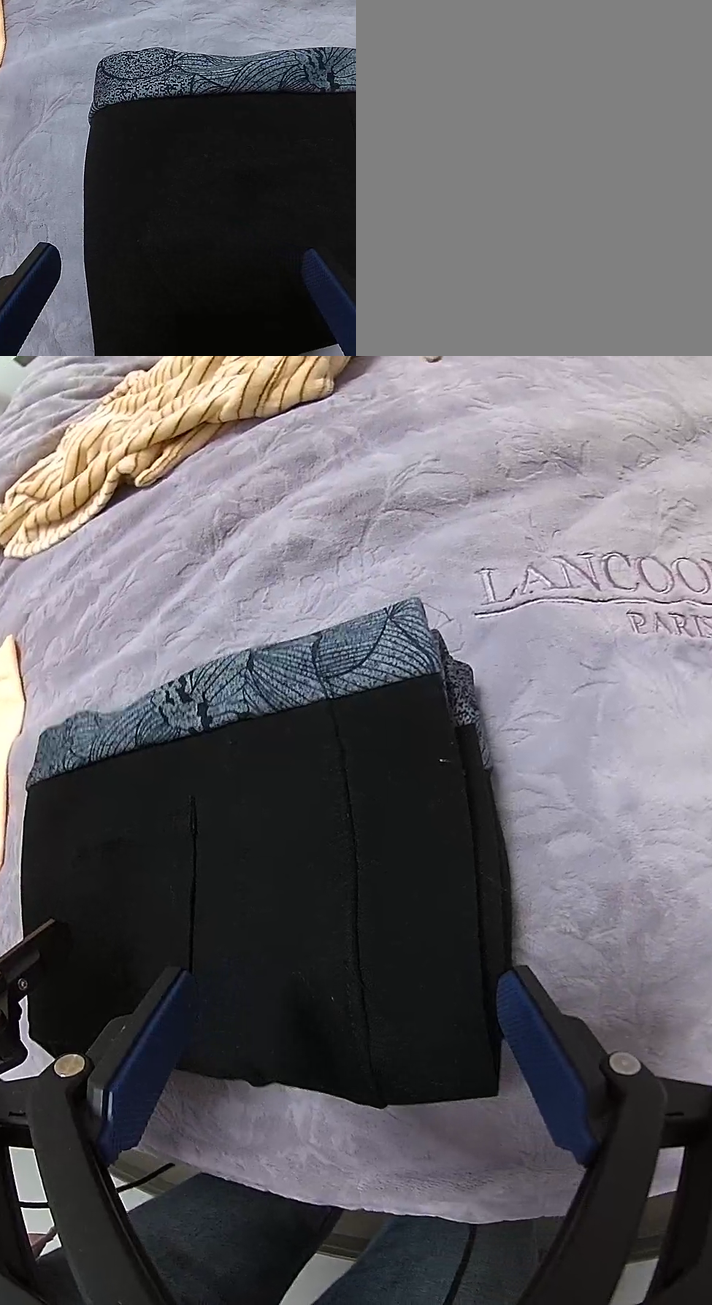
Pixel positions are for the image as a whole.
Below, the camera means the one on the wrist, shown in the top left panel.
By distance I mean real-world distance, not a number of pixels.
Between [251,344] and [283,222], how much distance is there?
0.239ft

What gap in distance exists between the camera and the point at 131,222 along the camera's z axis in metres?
0.16

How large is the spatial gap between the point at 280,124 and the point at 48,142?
17.7 cm

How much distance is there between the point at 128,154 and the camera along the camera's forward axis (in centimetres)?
16.2

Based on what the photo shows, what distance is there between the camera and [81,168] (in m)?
0.22

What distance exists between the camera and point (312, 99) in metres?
0.16

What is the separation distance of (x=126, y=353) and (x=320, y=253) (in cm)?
11.6

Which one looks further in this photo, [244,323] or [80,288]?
[80,288]

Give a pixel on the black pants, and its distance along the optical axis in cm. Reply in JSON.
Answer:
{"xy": [272, 198], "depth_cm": 15.7}

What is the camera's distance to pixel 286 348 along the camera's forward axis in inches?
5.54

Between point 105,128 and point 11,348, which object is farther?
point 105,128

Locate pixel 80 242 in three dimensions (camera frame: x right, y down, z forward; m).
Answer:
(-0.073, 0.049, 0.206)

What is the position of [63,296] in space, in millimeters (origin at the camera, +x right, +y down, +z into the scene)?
(-87, 92, 199)

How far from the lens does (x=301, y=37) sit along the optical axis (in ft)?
0.78

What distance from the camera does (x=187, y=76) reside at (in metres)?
0.17

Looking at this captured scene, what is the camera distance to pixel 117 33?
24.2 cm
